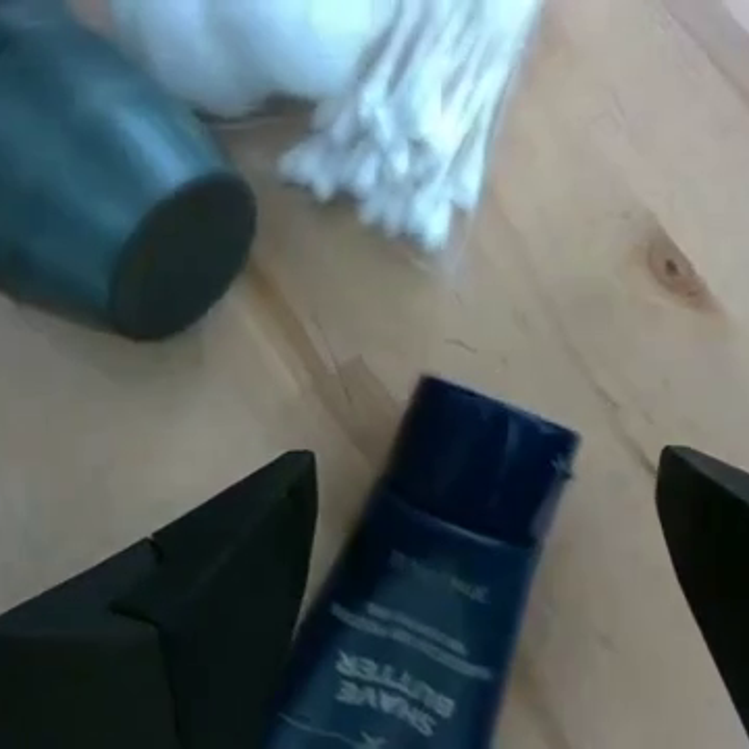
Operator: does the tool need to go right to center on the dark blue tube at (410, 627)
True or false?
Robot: false
